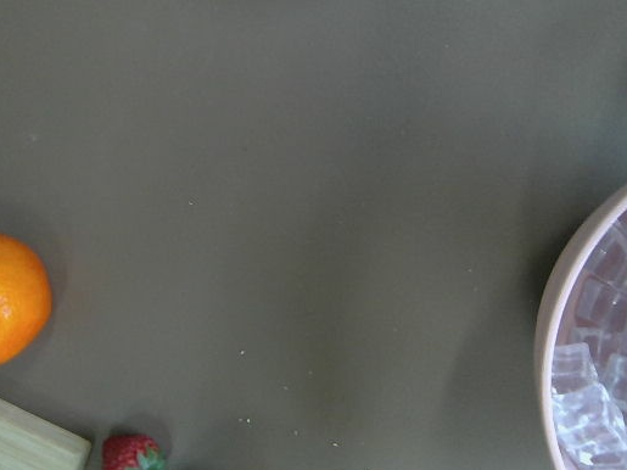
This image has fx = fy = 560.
**Find out if pixel [169, 138] is farther than 20 cm from the camera
(A) Yes
(B) No**
(A) Yes

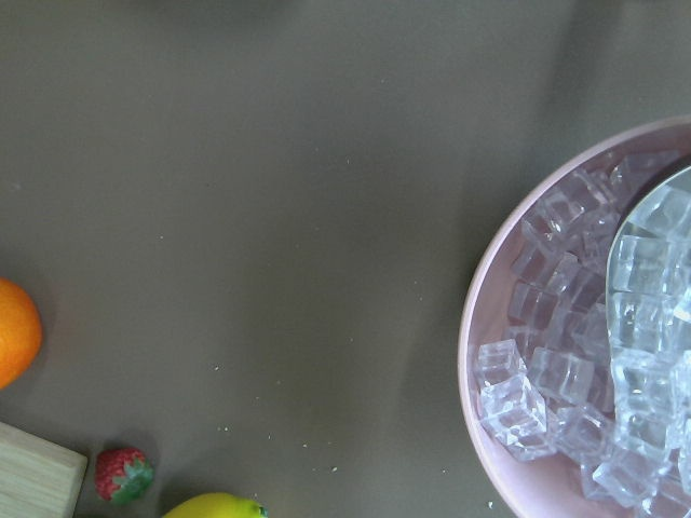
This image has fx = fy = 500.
**Find out if pixel [160, 169] is farther than 64 cm from the camera
(A) Yes
(B) No**
(B) No

